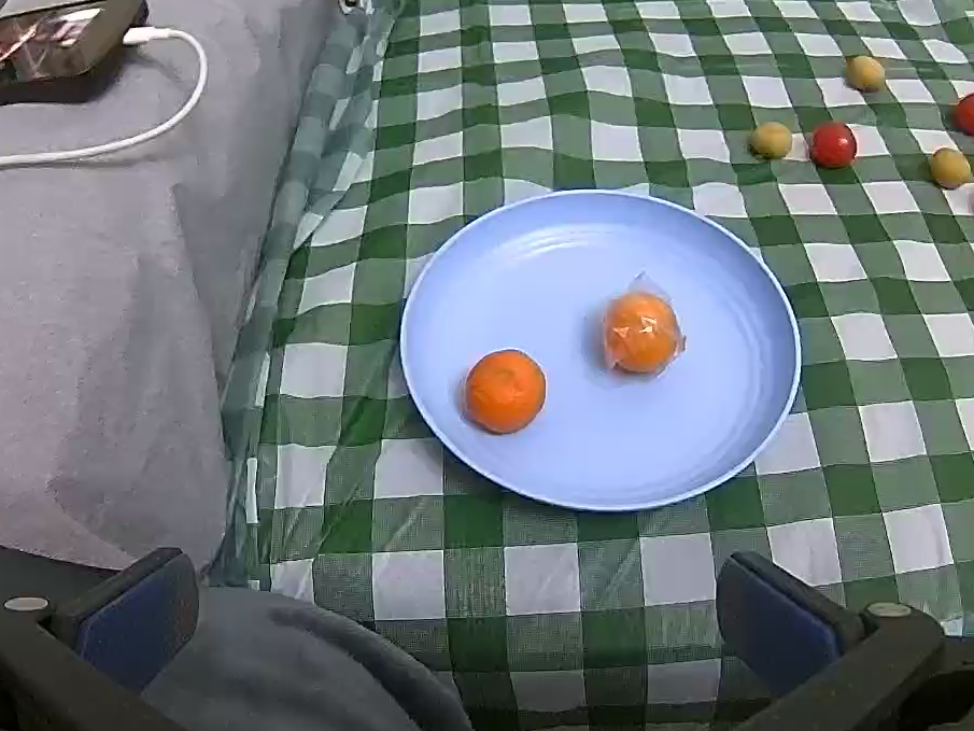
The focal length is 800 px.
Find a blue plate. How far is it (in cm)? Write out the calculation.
Location: (699, 462)
Edges: (400, 351), (800, 351)
Span in pixels = 800 − 400 = 400 px
Real span ≈ 19.7 cm
Distance = focal length × real span / span in pixels = 800 × 19.7 / 400 = 39.4 cm
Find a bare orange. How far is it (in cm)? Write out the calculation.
Location: (506, 389)
Edges: (479, 427), (528, 357)
Span in pixels = √((528 − 479)² + (427 − 357)²) = 85 px
Real span ≈ 3.9 cm
Distance = focal length × real span / span in pixels = 800 × 3.9 / 85 = 36.7 cm
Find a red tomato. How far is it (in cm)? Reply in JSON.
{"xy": [833, 143], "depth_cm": 47.5}
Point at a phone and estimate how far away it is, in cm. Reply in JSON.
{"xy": [13, 54], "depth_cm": 33.5}
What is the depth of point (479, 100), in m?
0.537
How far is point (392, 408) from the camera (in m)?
0.393
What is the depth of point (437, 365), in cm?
39.4
